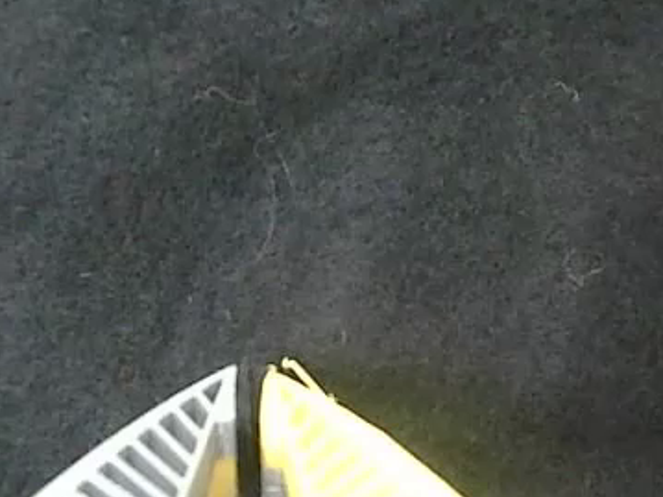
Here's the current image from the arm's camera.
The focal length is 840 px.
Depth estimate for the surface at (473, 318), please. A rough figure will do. ~13cm
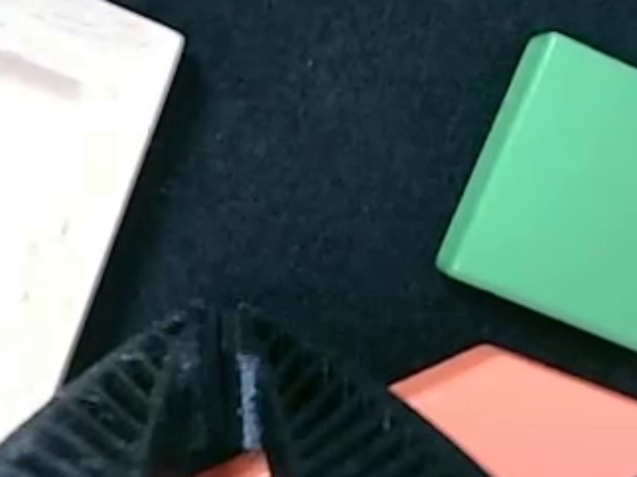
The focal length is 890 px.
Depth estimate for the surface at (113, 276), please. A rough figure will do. ~12cm
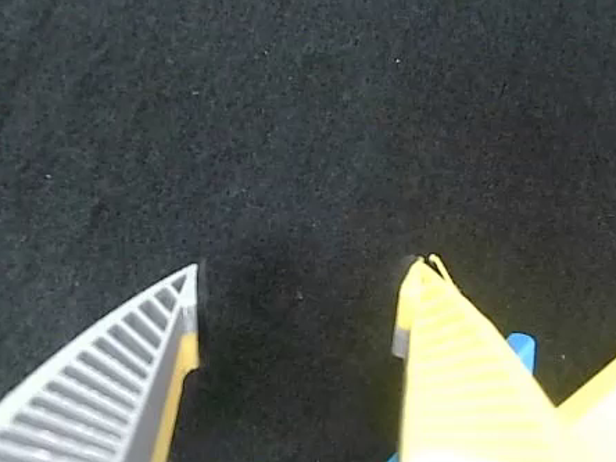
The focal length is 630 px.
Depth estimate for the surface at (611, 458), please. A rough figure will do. ~15cm
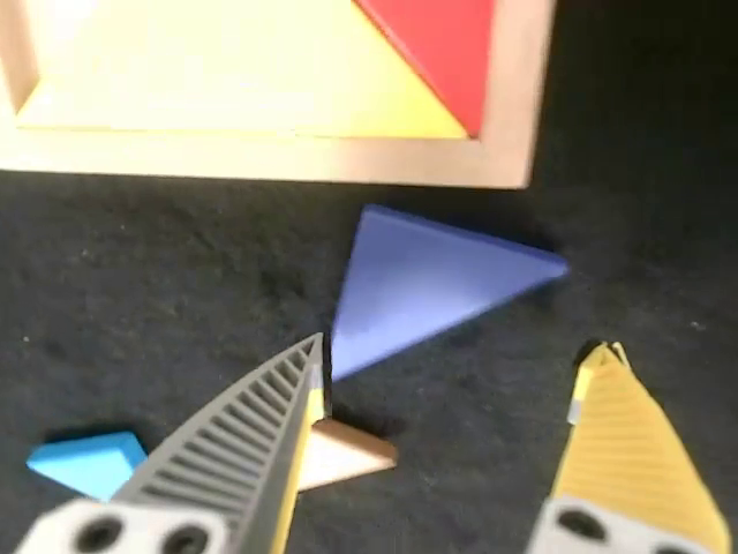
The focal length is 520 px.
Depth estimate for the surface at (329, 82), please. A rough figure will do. ~12cm
